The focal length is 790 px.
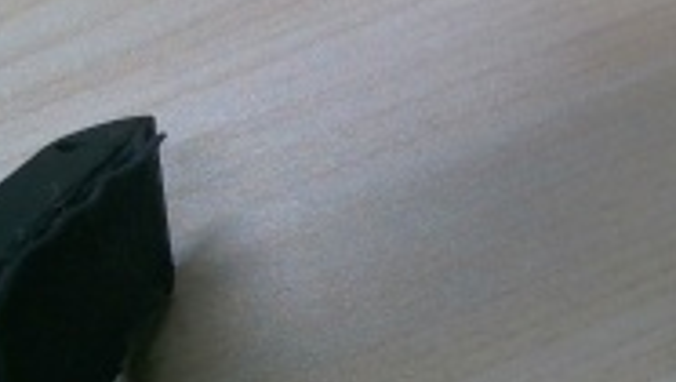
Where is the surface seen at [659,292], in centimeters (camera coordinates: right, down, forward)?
(4.3, 1.4, 10.2)

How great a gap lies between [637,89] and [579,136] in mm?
13

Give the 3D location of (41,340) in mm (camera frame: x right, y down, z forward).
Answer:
(-25, 13, 72)

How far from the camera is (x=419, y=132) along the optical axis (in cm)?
11.5

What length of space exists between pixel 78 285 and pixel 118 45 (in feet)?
0.19

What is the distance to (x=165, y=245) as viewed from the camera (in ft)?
0.34

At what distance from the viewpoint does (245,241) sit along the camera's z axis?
11.0 centimetres

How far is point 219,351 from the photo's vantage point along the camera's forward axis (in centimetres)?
10.5

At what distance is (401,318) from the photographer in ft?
0.34

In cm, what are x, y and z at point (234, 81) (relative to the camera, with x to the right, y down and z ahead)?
(-1.5, -1.7, 12.1)

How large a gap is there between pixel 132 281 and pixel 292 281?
26 millimetres

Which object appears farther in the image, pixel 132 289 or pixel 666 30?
pixel 666 30

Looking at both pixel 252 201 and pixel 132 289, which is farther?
pixel 252 201

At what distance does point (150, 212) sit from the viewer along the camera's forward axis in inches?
3.56

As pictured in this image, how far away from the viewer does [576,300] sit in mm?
103

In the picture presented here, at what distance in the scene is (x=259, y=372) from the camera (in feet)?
0.34

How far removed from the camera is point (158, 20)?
0.13m

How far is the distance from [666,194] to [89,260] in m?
0.08

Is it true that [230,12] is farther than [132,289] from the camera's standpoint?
Yes

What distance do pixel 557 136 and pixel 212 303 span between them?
2.10 inches
